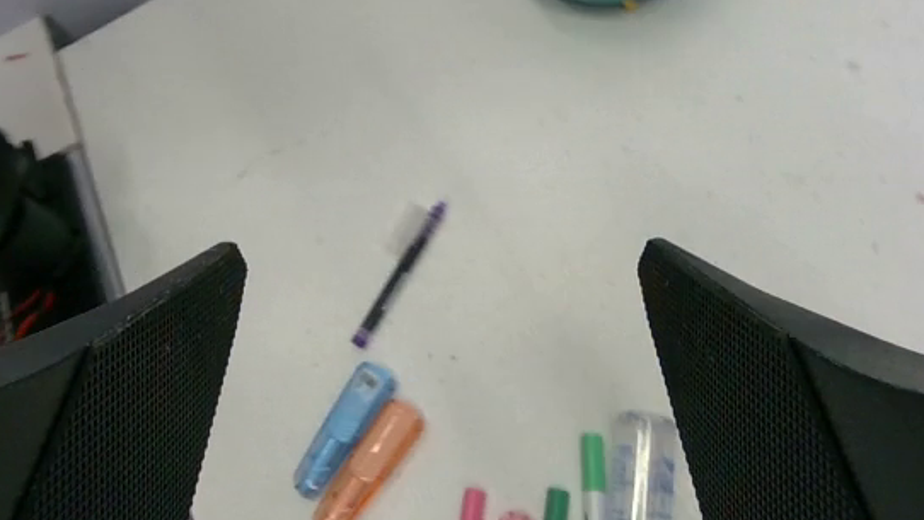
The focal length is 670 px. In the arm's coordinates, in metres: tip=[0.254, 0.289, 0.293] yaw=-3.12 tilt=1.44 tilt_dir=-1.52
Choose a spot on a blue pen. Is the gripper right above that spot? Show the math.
Blue pen: at (372, 387)
Spot straight below the gripper: (548, 447)
Gap right in the image ~ -0.104 m
Gap up in the image ~ 0.036 m
Image right, in the arm's axes = (cos(yaw), sin(yaw)) = (cos(-3.12), sin(-3.12)) = (-1.000, -0.022)
Image up, in the arm's axes = (-sin(yaw), cos(yaw)) = (0.022, -1.000)
Move = gap right * image right + gap up * image up = -0.104 * (-1.000, -0.022) + 0.036 * (0.022, -1.000) = (0.105, -0.034) m
New position = tip + move = (0.254, 0.289) + (0.105, -0.034) = (0.359, 0.255) m
Distance to move = sqrt(0.105**2 + (-0.034)**2) = 0.110 m
Lined up (within 0.02 m)? 0.110 >= 0.02, so no
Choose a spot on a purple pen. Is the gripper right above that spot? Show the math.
Purple pen: at (360, 338)
Spot straight below the gripper: (548, 447)
Gap right in the image ~ -0.117 m
Gap up in the image ~ 0.070 m
Image right, in the arm's axes = (cos(yaw), sin(yaw)) = (cos(-3.12), sin(-3.12)) = (-1.000, -0.022)
Image up, in the arm's axes = (-sin(yaw), cos(yaw)) = (0.022, -1.000)
Move = gap right * image right + gap up * image up = -0.117 * (-1.000, -0.022) + 0.070 * (0.022, -1.000) = (0.119, -0.067) m
New position = tip + move = (0.254, 0.289) + (0.119, -0.067) = (0.373, 0.222) m
Distance to move = sqrt(0.119**2 + (-0.067)**2) = 0.137 m
Lined up (within 0.02 m)? 0.137 >= 0.02, so no
